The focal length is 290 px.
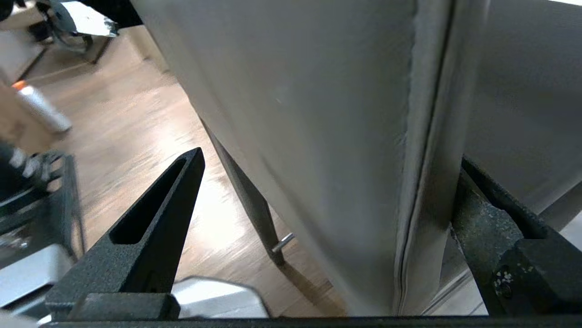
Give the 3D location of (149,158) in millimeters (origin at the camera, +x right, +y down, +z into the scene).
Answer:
(-574, -28, 1189)

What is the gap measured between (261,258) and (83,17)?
678 mm

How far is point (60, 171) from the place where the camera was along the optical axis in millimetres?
437

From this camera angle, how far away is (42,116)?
129.8cm

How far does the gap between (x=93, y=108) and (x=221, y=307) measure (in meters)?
1.457

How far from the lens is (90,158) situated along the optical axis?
1.249 metres

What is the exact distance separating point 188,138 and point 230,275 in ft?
2.146

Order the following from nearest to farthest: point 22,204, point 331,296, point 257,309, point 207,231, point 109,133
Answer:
point 22,204 < point 257,309 < point 331,296 < point 207,231 < point 109,133

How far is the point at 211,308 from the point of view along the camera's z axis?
0.534m

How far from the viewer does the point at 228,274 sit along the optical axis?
0.804m

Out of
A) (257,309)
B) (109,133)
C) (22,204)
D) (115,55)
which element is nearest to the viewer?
(22,204)

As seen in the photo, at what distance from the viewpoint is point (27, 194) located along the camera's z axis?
0.396 m

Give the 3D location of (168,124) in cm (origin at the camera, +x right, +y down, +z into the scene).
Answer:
(-55.4, -18.5, 132.6)

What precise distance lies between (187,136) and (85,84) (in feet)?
3.303

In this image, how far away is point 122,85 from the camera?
1.660 meters

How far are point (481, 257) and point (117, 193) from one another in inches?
48.15

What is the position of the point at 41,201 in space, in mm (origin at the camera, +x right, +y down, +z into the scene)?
(-343, 49, 403)

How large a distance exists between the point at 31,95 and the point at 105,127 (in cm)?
28.9

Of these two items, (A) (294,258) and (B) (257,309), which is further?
(A) (294,258)

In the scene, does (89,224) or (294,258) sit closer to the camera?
(294,258)

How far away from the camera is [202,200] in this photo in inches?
39.34

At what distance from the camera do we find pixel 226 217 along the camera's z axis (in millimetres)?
926

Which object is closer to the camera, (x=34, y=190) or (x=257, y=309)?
(x=34, y=190)
